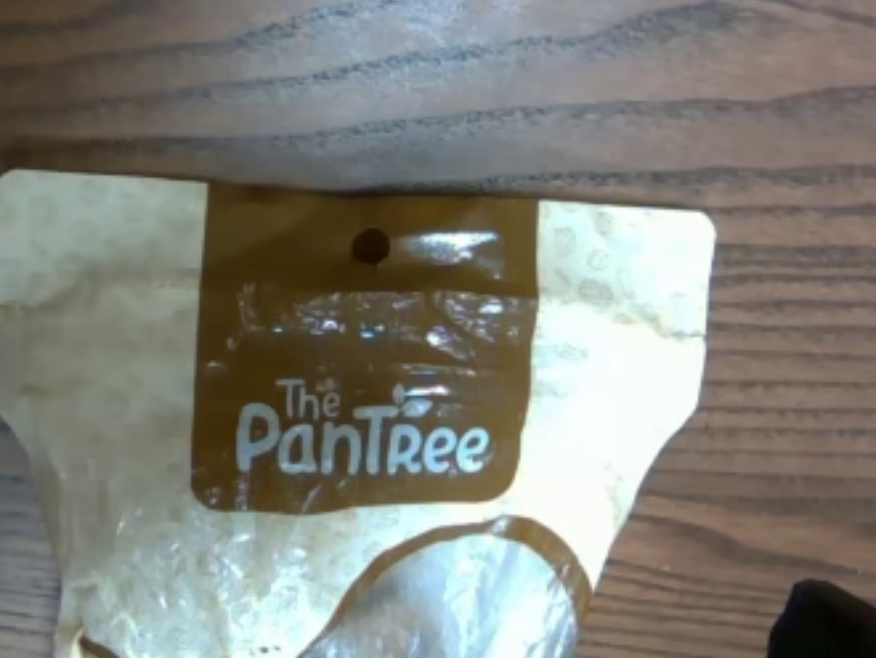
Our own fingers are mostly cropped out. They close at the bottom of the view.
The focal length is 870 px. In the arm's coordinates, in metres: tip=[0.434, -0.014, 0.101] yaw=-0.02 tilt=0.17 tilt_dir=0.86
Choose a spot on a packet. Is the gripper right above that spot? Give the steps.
Packet: pixel (346, 396)
Going straight down, the gripper lands at: (268, 362)
Gap right in the picture ≈ 0.015 m
Gap up in the picture ≈ -0.007 m
Picture right, in the arm's axes = (cos(yaw), sin(yaw)) = (cos(-0.02), sin(-0.02)) = (1.000, -0.020)
Picture up, in the arm's axes = (-sin(yaw), cos(yaw)) = (0.020, 1.000)
Move = gap right × picture right + gap up × picture up = 0.015 × (1.000, -0.020) + (-0.007) × (0.020, 1.000) = (0.015, -0.007) m
Goal = tip + move = (0.434, -0.014) + (0.015, -0.007) = (0.449, -0.021) m
Distance to move = √(0.015² + (-0.007)²) = 0.017 m
Lined up (within 0.02 m)? 0.017 < 0.02, so yes
